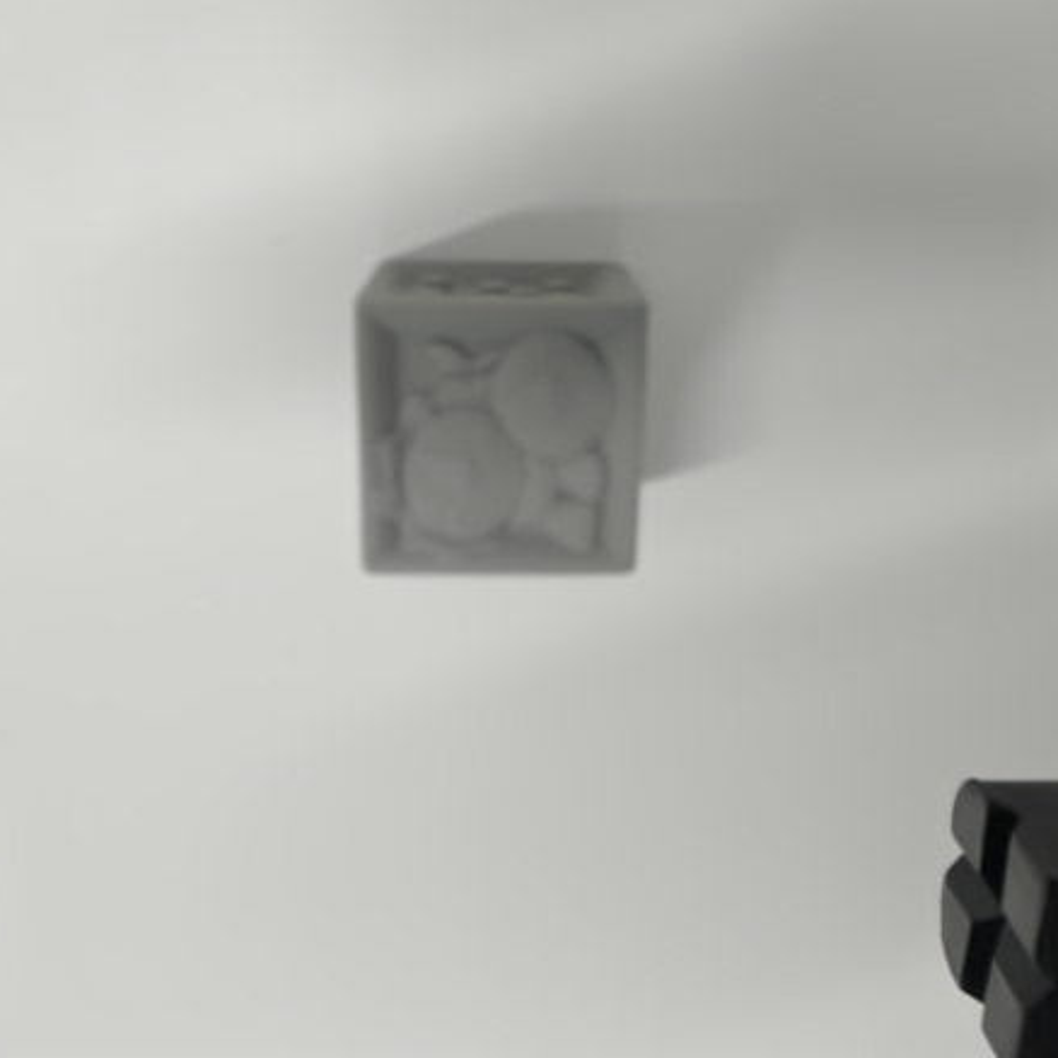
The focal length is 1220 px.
Could you tell me whether the grey cube would fit into a gap 3 cm wide?
[A] Yes
[B] No
=> B
So how far away from us is the grey cube in this picture?
[A] 39.4 cm
[B] 22.8 cm
[C] 13.2 cm
=> B
